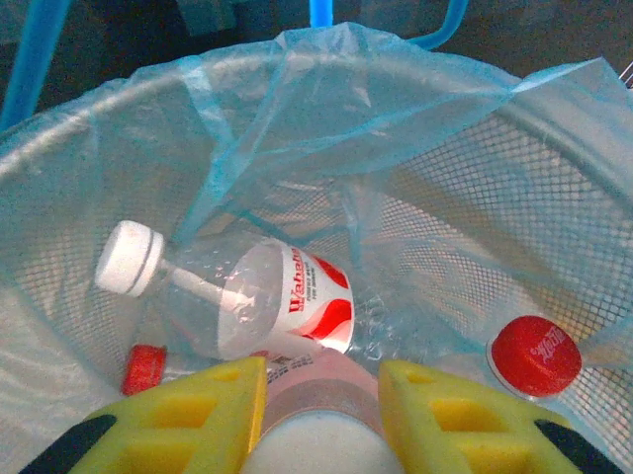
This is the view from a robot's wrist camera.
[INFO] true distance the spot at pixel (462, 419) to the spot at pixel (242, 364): 0.045m
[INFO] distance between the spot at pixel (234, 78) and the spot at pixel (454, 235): 0.133m
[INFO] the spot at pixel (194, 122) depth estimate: 0.156m
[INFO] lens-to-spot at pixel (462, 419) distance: 0.070m
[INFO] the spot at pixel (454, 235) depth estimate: 0.204m
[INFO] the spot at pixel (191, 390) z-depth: 0.072m
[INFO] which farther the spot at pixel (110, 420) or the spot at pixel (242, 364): the spot at pixel (242, 364)
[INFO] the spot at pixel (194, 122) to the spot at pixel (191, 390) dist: 0.116m
